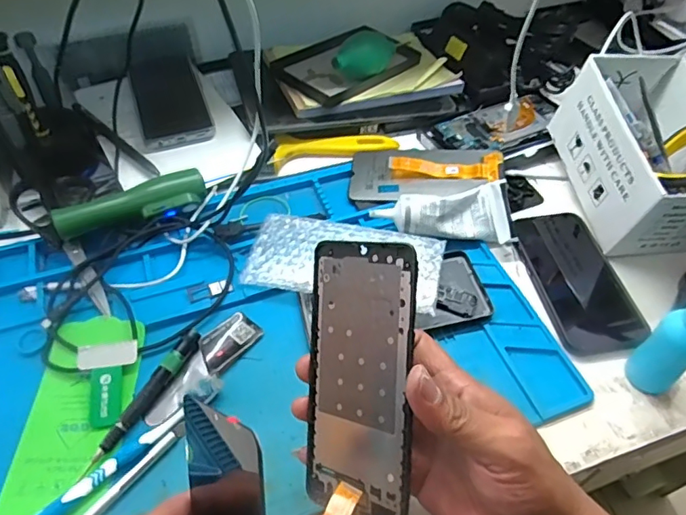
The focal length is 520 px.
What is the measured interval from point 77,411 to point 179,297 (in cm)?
11.7

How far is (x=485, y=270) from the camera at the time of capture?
0.480m

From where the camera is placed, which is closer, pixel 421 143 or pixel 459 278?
pixel 459 278

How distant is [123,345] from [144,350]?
0.017 meters

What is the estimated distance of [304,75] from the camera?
622 millimetres

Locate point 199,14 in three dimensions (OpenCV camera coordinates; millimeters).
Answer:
(-181, -306, 651)

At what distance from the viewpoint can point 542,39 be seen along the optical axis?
623 mm

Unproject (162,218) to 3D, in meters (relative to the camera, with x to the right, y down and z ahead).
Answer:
(-0.177, -0.038, 0.506)

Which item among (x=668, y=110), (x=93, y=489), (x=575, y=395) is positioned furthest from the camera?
(x=668, y=110)

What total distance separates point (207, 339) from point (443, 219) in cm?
24.1

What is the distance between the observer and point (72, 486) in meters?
0.355

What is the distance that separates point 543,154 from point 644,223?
16.4 centimetres

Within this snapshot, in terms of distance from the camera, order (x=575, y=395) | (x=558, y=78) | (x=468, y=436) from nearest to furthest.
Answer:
(x=468, y=436), (x=575, y=395), (x=558, y=78)

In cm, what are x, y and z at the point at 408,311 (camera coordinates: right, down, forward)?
(3.5, 2.9, 27.8)

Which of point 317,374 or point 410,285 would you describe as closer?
point 410,285

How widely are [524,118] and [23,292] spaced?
556 mm

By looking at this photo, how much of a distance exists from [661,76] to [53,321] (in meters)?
0.623

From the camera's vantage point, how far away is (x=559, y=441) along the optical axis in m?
0.387

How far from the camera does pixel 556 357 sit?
42.5 cm

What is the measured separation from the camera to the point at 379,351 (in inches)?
11.41

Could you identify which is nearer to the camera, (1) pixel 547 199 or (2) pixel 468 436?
(2) pixel 468 436

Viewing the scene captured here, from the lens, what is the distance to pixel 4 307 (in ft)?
1.504

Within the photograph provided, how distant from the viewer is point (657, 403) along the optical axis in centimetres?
40.7
